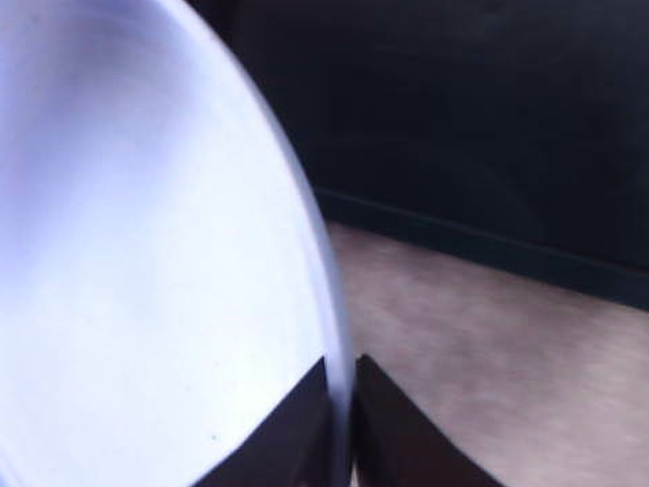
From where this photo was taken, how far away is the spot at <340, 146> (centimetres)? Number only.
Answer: 23.1
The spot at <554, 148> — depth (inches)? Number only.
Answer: 7.6
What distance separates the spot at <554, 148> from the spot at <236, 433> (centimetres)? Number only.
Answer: 12.8
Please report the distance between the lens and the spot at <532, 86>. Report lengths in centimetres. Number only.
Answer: 19.6
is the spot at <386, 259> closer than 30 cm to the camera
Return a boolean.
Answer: true
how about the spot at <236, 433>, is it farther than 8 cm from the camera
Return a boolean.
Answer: true
